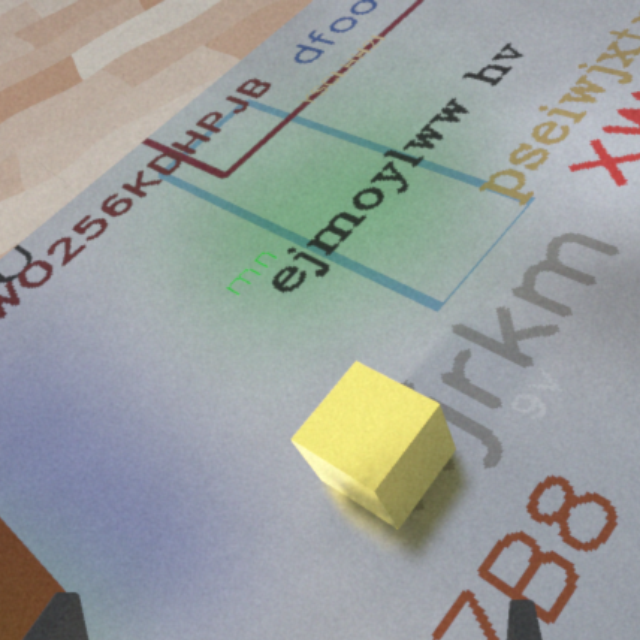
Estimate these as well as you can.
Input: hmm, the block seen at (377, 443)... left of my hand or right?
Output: Right.
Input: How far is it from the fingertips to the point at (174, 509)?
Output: 6.6 centimetres.
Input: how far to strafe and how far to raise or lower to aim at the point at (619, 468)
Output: 6.6 centimetres to the right, 1.0 centimetres up.
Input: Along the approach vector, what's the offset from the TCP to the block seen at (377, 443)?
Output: 3.5 centimetres.
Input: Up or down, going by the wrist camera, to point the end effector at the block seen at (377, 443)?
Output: Up.
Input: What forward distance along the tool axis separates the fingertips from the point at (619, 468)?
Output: 3.9 centimetres.
